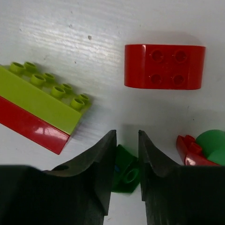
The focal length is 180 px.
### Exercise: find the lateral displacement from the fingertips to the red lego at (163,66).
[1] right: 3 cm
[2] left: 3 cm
1

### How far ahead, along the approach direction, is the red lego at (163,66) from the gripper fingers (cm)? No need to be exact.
3 cm

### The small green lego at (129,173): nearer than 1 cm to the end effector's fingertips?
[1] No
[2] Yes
1

